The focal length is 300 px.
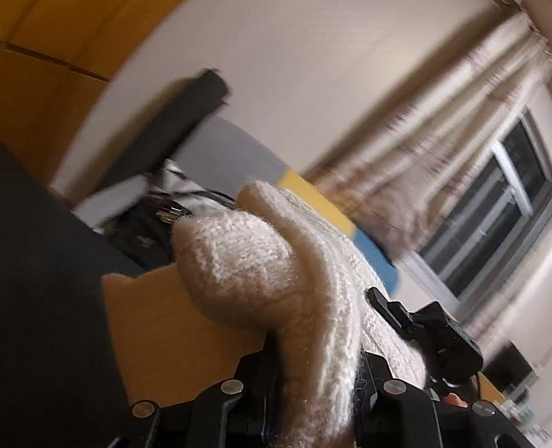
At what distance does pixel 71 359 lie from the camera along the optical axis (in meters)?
0.263

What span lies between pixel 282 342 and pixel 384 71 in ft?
4.801

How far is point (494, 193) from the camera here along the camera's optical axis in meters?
1.560

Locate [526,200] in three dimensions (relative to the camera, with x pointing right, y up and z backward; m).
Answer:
(1.790, 0.228, -1.573)

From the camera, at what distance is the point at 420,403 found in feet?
0.194

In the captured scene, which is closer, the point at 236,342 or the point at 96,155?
the point at 236,342

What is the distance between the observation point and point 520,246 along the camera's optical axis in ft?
5.145

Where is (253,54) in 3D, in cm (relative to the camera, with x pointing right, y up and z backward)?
(-11.7, 75.3, -115.6)

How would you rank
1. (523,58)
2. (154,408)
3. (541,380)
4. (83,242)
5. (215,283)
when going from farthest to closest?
1. (541,380)
2. (523,58)
3. (83,242)
4. (215,283)
5. (154,408)

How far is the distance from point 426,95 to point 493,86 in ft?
1.434

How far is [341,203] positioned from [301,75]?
24.14 inches

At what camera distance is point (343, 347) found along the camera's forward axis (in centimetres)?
8.3

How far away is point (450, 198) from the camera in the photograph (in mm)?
1134

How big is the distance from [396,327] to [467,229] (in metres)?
1.806

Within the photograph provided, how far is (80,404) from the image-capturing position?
0.223 m

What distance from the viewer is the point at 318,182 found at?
1278 millimetres

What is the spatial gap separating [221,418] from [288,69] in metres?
1.352

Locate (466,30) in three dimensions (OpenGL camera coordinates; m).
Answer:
(1.012, 1.141, -1.141)

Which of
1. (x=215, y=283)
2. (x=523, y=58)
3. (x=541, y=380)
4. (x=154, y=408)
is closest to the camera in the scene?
(x=154, y=408)

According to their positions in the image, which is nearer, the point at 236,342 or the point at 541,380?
the point at 236,342

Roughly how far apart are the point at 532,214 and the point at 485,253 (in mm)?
542

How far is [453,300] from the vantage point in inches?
67.77

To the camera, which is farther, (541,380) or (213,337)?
(541,380)
